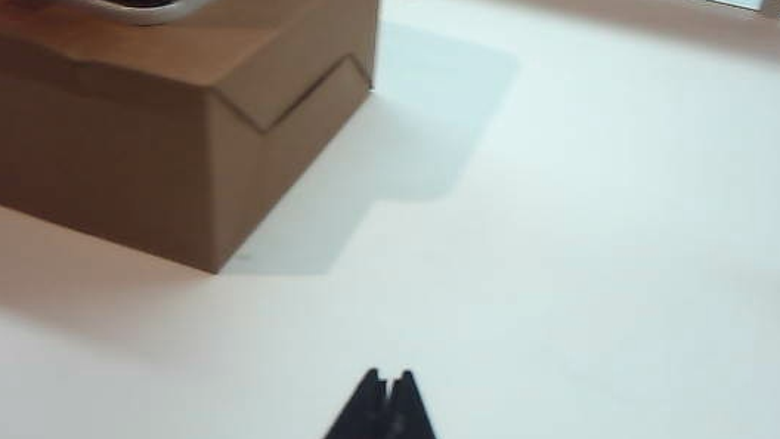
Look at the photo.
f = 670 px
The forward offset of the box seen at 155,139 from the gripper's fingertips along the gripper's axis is 15.0 cm.
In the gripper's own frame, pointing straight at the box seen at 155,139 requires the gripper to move down.
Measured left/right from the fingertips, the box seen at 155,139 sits 10.6 cm left.
